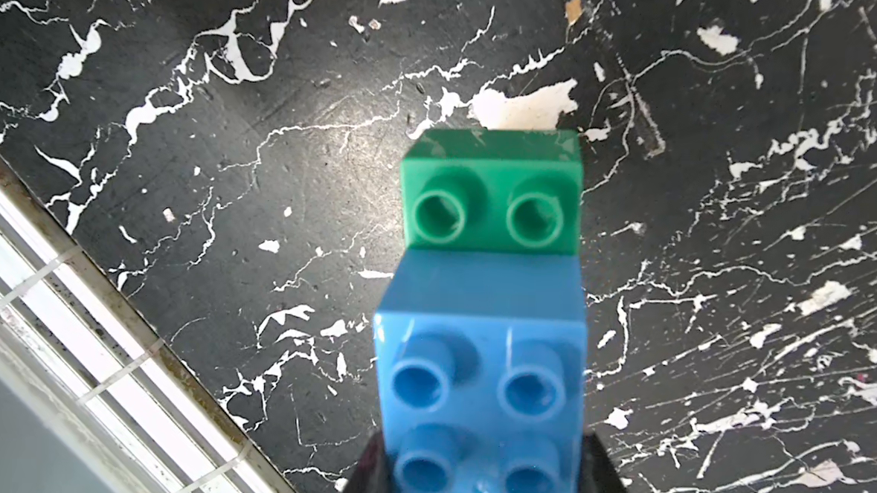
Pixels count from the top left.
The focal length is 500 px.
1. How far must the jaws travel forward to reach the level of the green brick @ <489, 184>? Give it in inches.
0.6 in
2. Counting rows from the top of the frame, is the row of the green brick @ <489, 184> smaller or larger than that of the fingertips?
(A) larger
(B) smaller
(B)
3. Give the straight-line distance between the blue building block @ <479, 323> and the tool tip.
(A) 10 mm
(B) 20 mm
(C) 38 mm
(C)
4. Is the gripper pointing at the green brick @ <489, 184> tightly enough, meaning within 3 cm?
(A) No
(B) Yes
(A)
